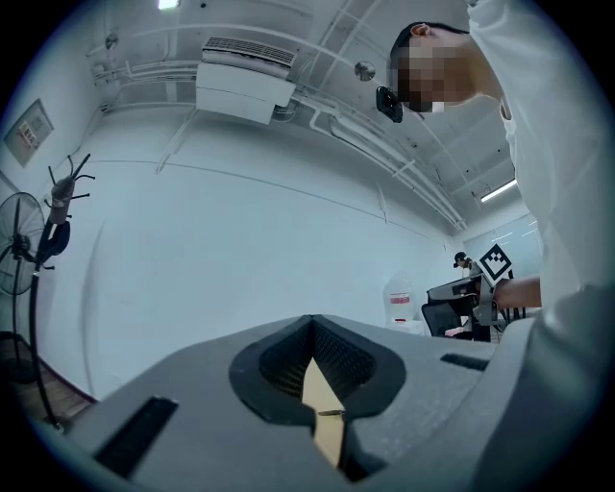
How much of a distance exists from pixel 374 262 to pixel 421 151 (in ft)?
9.478

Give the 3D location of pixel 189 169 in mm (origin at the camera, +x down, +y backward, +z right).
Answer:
(-681, -1005, -1078)

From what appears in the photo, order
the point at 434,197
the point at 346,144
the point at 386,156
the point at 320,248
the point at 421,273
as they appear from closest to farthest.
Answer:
the point at 320,248 < the point at 346,144 < the point at 386,156 < the point at 421,273 < the point at 434,197

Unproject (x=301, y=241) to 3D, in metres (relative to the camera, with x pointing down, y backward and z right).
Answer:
(-0.027, -1.234, -0.068)

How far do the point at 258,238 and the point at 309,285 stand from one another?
54.6 cm

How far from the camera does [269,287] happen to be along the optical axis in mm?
1002

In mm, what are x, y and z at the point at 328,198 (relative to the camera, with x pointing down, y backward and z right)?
(-512, -1547, 208)

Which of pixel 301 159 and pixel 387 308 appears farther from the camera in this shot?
pixel 301 159

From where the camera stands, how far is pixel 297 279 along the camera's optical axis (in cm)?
110.9

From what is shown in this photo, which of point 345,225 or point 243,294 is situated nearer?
point 243,294

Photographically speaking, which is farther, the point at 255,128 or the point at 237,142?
the point at 255,128

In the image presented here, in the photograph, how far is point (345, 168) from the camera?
6.296 feet

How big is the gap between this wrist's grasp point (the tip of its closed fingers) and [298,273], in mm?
1036

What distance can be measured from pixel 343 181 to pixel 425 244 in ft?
6.383

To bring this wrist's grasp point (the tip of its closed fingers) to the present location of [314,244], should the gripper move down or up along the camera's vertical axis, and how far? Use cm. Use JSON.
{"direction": "up", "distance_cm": 5.6}

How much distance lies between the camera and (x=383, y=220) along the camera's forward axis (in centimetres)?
187.2

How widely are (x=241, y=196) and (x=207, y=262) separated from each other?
2.009ft

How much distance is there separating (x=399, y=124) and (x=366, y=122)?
1.081 metres

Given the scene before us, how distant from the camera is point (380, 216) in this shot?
6.101 feet

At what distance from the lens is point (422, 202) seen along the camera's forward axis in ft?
9.657

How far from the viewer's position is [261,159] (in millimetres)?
1363

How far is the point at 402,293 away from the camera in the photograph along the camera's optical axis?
126.8 cm

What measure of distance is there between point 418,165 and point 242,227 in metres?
3.227

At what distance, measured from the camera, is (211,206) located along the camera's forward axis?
3.295 ft

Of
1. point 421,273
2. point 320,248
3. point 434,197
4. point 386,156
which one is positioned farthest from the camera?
point 434,197

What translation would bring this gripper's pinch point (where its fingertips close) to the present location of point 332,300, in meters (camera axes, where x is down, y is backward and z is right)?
(0.413, -1.056, 0.183)

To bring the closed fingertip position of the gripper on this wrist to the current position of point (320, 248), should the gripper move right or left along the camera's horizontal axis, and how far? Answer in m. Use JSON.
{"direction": "right", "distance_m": 0.093}
